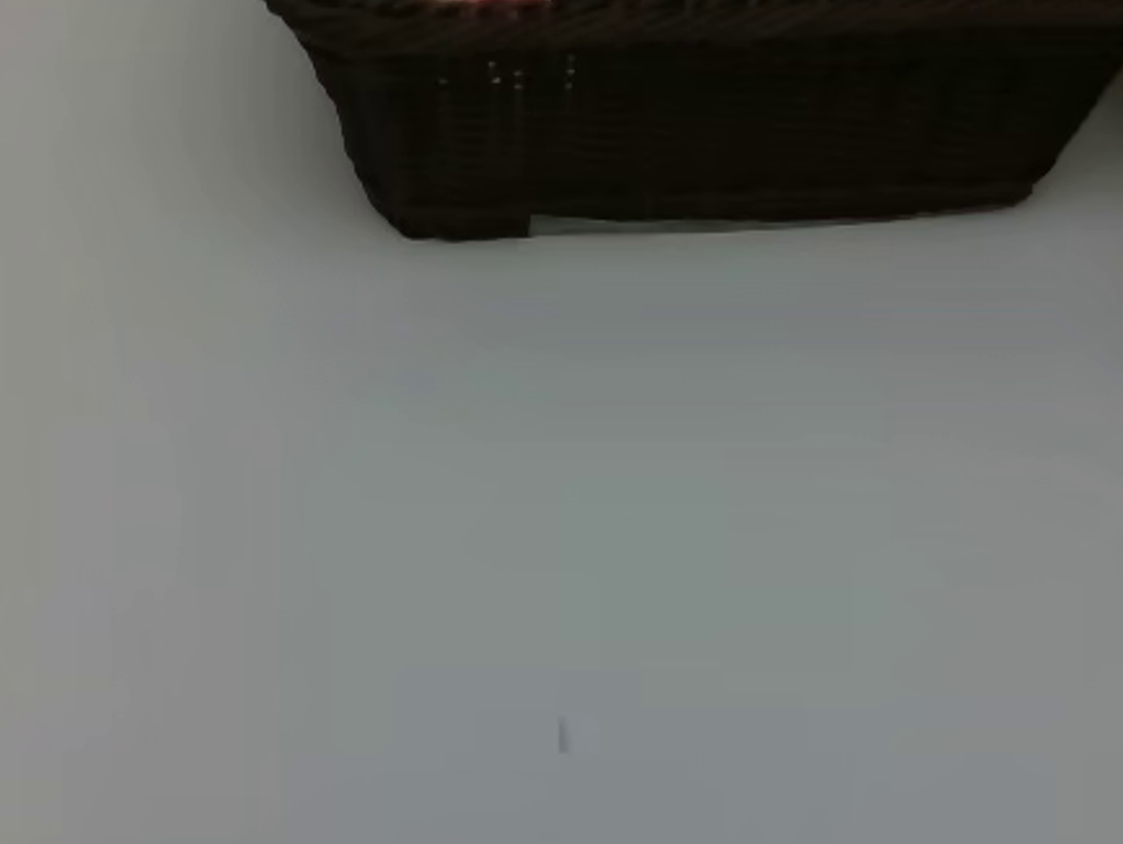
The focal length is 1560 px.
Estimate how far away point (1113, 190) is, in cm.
60.8
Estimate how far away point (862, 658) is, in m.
0.465
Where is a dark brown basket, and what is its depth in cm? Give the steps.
Pixel: (912, 94)
Endpoints: (322, 81), (1108, 81)
Size in pixels = 1108 - 322 = 786 px
Actual size ~ 25.4 cm
Depth = focal length * actual size / size in pixels = 1560 * 25.4 / 786 = 50.4 cm
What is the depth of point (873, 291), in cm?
56.5
